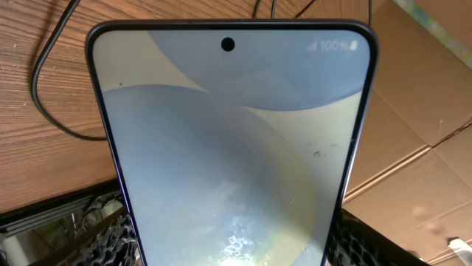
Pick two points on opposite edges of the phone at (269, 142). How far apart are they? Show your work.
Real span ≈ 7.6 cm
Endpoints: (109, 142), (357, 142)
Span in the image = 357 - 109 = 248 px
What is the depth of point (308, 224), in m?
0.085
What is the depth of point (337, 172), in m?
0.075
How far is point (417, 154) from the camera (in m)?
0.766
